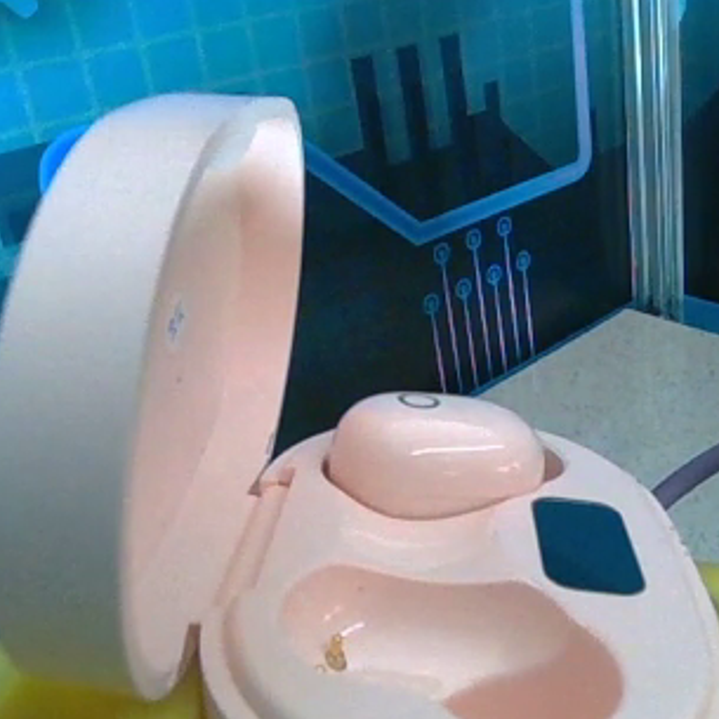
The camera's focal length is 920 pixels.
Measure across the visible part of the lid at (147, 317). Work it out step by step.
Actual size ≈ 3.9 cm
Edges: (91, 675), (183, 96)
Size in pixels = √((183 - 91)² + (675 - 96)²) = 586 px
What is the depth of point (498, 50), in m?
0.75
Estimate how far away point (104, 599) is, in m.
0.06
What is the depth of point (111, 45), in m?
0.55
